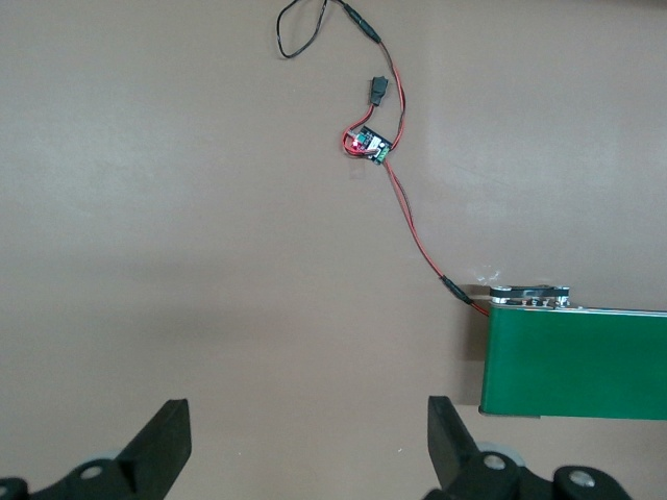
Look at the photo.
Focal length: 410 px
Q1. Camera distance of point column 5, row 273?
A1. 59 centimetres

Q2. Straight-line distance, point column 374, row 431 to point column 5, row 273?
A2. 60 centimetres

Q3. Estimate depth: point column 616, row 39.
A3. 56 centimetres

